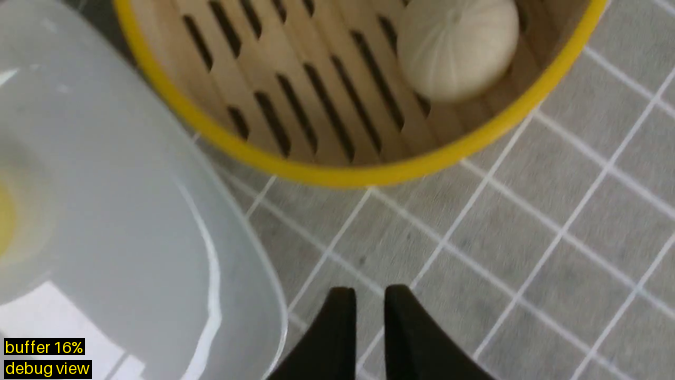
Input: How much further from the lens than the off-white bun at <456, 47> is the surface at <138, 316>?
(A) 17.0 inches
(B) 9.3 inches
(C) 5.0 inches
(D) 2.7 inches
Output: D
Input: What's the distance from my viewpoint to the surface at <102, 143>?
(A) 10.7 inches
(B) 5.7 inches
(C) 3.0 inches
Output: A
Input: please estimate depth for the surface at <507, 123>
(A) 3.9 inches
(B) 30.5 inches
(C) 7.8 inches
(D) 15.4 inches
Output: C
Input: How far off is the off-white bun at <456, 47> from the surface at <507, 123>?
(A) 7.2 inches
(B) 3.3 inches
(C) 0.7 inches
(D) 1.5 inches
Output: D
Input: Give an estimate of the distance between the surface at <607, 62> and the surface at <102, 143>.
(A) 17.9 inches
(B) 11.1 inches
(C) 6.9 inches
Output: B
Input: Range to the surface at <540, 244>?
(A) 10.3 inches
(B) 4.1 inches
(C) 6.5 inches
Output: A
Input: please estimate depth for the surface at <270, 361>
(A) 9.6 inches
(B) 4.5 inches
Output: A
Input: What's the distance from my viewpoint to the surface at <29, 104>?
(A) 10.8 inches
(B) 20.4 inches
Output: A
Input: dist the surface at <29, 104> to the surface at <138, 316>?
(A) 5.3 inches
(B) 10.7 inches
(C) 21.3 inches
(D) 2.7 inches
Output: A
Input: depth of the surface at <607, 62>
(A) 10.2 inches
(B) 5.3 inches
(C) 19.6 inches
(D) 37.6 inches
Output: A
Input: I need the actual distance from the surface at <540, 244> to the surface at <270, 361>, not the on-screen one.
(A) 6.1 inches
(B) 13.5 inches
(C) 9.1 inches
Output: A
